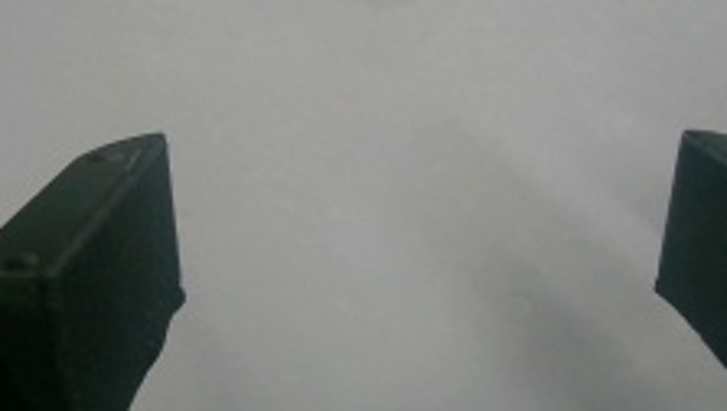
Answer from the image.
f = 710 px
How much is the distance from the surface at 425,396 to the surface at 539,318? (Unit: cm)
Best guess: 3.0 centimeters.
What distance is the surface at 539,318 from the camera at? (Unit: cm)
About 15.2 centimeters from the camera.
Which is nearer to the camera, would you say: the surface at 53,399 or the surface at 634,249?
The surface at 53,399 is nearer.
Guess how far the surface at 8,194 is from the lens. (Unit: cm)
It's about 21.9 centimeters away.
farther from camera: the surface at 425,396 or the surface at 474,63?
The surface at 474,63 lies farther out.
